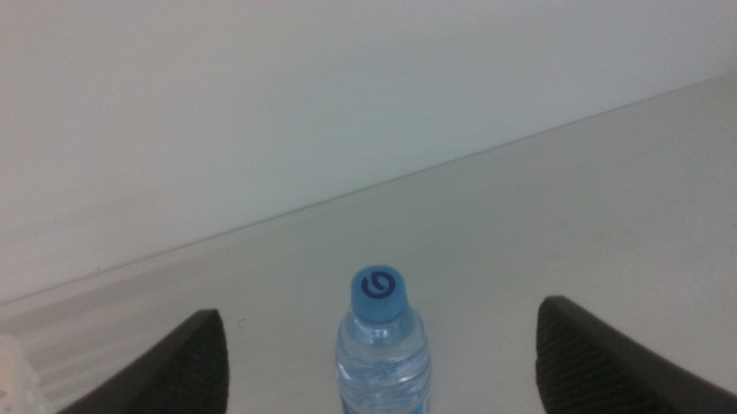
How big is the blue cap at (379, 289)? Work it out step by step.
Physical size ≈ 3.3 cm
Edges: (379, 266), (379, 322)
Size in the image = 322 - 266 = 56 px
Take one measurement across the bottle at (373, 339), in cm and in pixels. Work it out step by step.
Physical size ≈ 5.7 cm
Edges: (337, 339), (426, 339)
Size in the image = 426 - 337 = 89 px
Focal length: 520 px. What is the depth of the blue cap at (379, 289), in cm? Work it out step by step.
Depth = focal length × physical size / size in the image = 520 × 3.3 / 56 = 30.6 cm
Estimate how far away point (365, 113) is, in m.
0.536
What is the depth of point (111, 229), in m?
0.511
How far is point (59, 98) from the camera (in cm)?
41.5
